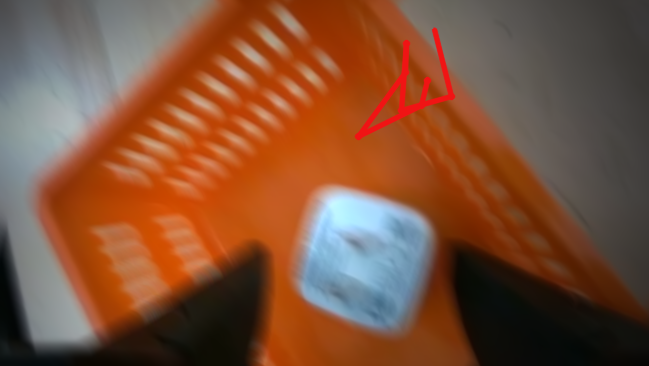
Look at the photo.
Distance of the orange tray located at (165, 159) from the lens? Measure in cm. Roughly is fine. ~13cm
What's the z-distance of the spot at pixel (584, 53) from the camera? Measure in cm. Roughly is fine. ~12cm
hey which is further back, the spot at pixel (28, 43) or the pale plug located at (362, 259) the spot at pixel (28, 43)
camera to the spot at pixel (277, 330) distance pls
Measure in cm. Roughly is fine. ~15cm
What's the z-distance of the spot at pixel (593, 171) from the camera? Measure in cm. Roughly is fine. ~12cm
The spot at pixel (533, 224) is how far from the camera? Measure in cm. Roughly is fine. ~8cm
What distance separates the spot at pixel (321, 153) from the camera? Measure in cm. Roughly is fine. ~15cm
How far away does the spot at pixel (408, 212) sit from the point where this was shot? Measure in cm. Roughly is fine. ~10cm
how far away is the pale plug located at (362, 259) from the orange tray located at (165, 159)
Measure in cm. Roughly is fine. ~7cm
